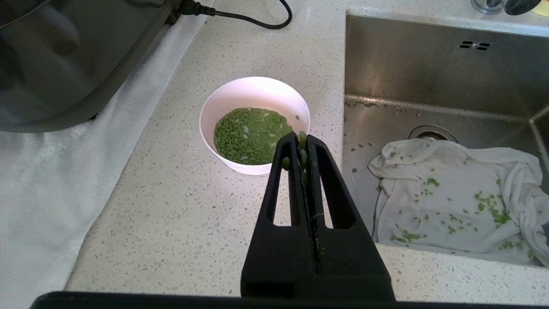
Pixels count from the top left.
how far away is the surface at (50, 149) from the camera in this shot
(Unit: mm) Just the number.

307

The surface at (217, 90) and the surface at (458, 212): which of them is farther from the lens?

surface at (458, 212)

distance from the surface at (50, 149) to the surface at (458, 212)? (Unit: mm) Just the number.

624

